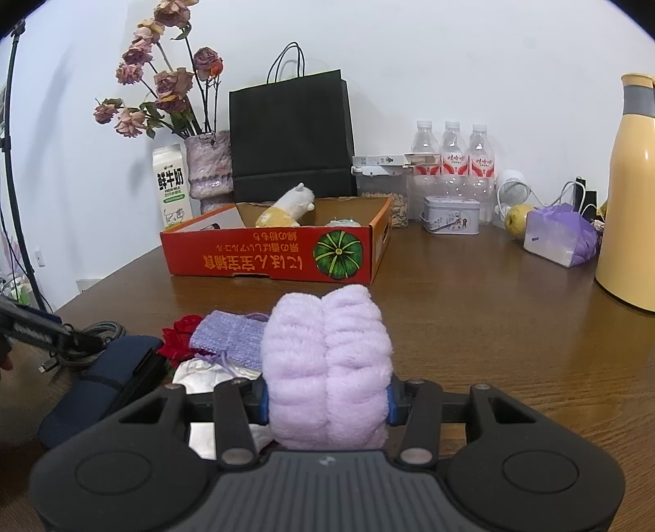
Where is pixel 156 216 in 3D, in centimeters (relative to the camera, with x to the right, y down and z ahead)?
(-52.3, -24.2, 80.2)

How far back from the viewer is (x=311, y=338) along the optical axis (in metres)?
0.108

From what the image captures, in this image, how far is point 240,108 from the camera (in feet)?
1.743

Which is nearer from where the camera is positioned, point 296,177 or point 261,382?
point 261,382

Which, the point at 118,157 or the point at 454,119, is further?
the point at 118,157

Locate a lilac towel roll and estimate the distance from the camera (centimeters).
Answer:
(327, 368), 10.3 centimeters

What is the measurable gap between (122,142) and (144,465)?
104.6cm

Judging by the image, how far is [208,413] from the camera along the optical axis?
0.090 metres

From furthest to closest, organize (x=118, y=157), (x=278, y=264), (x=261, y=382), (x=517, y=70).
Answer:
(x=118, y=157) > (x=517, y=70) > (x=278, y=264) > (x=261, y=382)

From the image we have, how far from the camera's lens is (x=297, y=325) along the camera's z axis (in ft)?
0.369

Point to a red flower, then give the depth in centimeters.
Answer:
(179, 339), 22.3 centimeters

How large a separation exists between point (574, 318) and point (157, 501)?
1.177 ft

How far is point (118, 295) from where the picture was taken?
40.1 cm

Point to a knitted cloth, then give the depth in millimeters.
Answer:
(229, 337), 196 millimeters

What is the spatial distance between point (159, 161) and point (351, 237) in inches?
20.40

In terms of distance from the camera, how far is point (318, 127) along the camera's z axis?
0.515m

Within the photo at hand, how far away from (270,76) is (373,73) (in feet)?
0.791

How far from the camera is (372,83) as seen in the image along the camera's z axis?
21.57 inches

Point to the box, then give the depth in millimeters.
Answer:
(269, 254), 372 millimeters

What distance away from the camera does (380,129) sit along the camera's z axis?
59.5 cm

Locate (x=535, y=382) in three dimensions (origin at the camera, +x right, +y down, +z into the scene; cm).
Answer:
(15.5, 6.5, 18.2)
